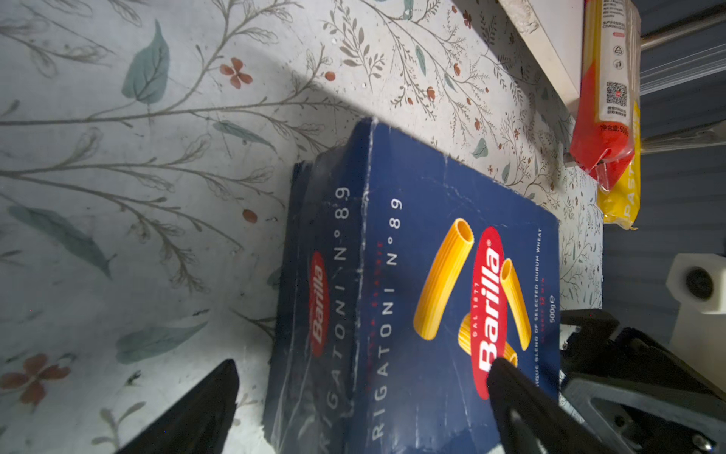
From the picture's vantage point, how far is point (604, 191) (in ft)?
1.013

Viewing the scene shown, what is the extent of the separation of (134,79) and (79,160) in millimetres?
38

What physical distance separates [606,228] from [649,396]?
0.680 m

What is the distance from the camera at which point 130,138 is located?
0.107 meters

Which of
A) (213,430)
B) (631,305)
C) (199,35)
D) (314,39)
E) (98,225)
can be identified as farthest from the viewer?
(631,305)

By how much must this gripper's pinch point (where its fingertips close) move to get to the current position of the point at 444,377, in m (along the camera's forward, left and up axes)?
(0.019, -0.037, -0.012)

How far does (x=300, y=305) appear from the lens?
11.9 centimetres

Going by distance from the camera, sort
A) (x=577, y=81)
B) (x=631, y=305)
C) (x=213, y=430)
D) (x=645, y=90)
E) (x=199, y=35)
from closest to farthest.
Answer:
1. (x=213, y=430)
2. (x=199, y=35)
3. (x=577, y=81)
4. (x=631, y=305)
5. (x=645, y=90)

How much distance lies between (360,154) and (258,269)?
82 millimetres

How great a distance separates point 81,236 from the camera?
0.098 meters

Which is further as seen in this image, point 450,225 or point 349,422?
point 450,225

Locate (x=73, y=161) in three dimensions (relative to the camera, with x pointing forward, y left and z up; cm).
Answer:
(9.7, 11.0, 2.3)

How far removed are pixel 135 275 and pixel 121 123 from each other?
0.059 metres

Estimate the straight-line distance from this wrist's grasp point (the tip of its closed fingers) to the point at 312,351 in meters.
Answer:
0.022

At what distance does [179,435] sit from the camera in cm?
6.4

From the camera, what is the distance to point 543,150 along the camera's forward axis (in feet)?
1.269

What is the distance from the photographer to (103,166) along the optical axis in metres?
0.102

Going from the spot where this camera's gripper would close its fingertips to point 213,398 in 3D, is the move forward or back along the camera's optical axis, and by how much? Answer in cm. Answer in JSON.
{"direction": "back", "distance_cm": 1.7}

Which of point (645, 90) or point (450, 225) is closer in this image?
point (450, 225)

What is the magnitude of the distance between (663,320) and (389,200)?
808mm

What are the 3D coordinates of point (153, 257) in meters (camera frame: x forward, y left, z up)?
(0.110, 0.091, -0.012)

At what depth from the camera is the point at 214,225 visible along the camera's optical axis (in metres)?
0.125

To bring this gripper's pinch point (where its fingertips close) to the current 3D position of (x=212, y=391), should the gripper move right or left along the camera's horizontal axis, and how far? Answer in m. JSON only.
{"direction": "left", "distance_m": 0.045}

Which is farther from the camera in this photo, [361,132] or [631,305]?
[631,305]

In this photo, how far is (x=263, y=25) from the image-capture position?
0.140 m

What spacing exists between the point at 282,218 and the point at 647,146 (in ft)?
1.686

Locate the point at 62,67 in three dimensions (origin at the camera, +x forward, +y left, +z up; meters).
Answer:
(0.096, 0.113, 0.056)
